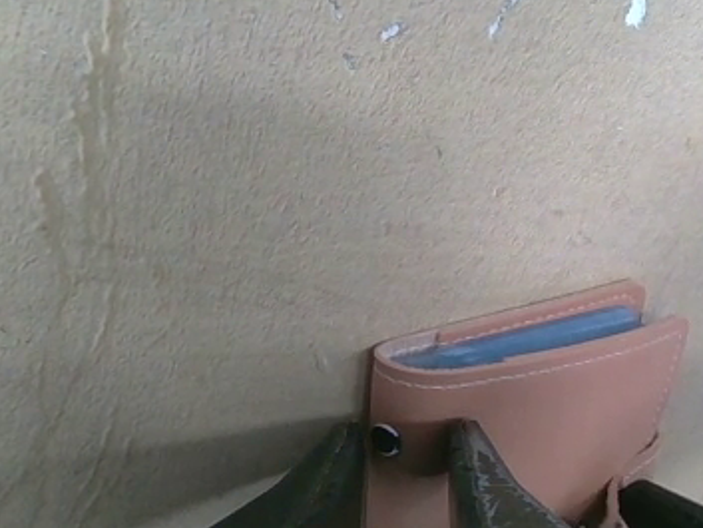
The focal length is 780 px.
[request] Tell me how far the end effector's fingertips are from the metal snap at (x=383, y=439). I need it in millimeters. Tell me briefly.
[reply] I estimate 4 millimetres.
